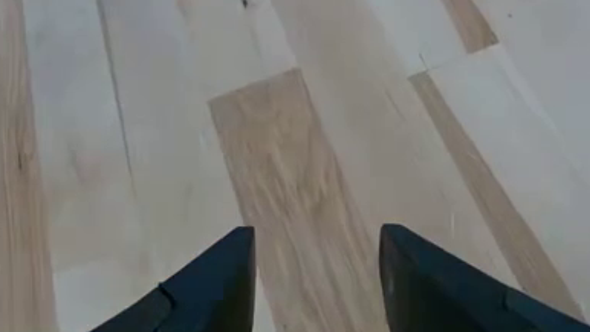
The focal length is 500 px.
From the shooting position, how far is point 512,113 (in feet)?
0.691

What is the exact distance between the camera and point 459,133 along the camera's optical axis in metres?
0.211

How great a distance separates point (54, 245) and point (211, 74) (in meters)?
0.107

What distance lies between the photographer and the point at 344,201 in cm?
20.6

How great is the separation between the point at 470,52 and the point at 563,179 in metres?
0.068

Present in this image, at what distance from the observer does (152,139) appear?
0.758 feet

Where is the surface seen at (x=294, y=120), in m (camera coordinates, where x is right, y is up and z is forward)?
(-0.001, 0.021, 0.224)

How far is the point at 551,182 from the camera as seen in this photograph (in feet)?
0.646

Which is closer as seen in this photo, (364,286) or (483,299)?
(483,299)

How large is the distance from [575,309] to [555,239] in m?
0.026

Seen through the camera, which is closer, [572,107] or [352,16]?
[572,107]

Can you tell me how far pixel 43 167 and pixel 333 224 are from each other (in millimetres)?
143

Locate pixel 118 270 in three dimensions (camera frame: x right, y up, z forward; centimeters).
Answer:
(-7.5, -4.4, 20.8)

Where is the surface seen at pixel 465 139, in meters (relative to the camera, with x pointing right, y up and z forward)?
(0.071, 0.011, 0.209)

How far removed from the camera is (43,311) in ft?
0.674

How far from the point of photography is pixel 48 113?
0.809 feet

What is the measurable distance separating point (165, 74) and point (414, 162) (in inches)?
5.05

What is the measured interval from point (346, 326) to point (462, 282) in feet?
0.385

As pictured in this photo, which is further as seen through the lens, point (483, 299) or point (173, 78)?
point (173, 78)

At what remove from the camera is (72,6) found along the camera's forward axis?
0.900 ft

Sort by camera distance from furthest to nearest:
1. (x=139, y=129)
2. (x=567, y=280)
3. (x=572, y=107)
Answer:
(x=139, y=129), (x=572, y=107), (x=567, y=280)

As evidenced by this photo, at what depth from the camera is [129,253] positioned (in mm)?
210

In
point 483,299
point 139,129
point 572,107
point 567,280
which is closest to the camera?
point 483,299
